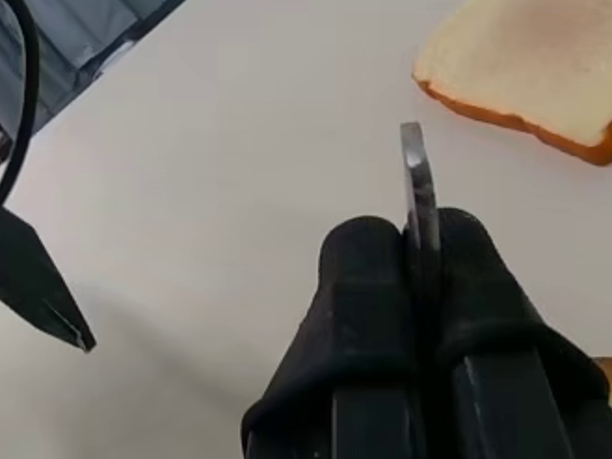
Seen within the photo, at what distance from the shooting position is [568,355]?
0.221 feet

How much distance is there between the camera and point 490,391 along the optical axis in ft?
0.206

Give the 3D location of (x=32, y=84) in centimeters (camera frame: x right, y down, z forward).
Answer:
(-9.2, -4.9, 24.8)

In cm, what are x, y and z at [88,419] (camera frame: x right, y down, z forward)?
(-9.2, 8.0, 31.7)

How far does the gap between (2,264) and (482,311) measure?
0.143 m

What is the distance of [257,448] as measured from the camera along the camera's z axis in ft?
0.214

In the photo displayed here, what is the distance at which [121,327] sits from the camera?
34.8cm

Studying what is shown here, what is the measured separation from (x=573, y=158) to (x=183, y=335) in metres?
0.175

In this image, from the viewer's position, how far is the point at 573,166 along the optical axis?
0.263 metres

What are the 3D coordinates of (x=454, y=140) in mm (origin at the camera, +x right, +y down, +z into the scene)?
(63, -38, 308)

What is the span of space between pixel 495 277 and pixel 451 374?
0.045 feet

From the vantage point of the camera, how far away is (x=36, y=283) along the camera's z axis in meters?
0.178

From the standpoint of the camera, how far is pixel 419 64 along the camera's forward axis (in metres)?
0.343

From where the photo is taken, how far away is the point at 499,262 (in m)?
0.080

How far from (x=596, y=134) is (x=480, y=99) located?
0.060 metres

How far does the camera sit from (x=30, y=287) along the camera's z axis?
0.177 metres
